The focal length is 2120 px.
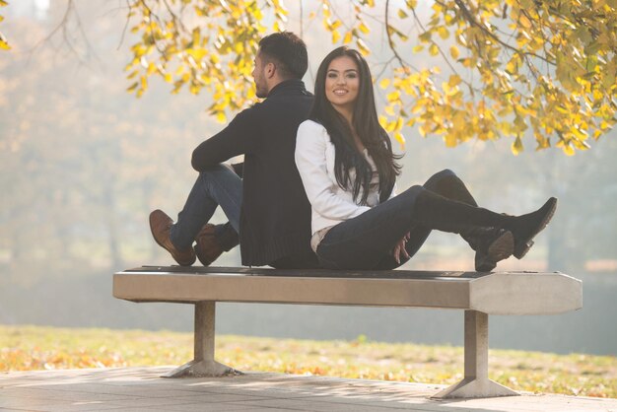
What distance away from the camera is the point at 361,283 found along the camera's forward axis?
31.1 ft

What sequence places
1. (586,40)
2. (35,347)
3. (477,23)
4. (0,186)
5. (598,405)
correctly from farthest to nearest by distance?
(0,186), (35,347), (477,23), (586,40), (598,405)

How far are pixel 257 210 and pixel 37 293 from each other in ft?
224

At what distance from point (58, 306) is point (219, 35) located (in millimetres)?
55191

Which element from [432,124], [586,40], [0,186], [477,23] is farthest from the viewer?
[0,186]

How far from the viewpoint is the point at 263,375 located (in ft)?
44.3

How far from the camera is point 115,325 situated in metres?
65.7

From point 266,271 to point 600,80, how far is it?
4558mm

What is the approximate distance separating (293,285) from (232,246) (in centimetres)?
231

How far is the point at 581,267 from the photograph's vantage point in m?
74.7

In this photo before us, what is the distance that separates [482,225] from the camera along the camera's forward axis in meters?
9.56

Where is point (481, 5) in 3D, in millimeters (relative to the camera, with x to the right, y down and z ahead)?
(1452, -1683, 17781)

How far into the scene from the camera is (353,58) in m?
10.7

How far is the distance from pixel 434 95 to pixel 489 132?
692mm

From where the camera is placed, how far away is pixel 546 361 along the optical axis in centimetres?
2542

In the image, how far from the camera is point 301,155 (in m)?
10.4

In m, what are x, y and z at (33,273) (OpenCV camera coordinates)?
(-10.39, 2.55, 79.87)

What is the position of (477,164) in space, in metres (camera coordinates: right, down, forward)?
(5.85, -1.45, 73.37)

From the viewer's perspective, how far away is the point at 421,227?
426 inches

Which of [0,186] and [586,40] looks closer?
[586,40]

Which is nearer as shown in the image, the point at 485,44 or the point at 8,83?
the point at 485,44

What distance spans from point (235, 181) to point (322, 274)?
1750mm
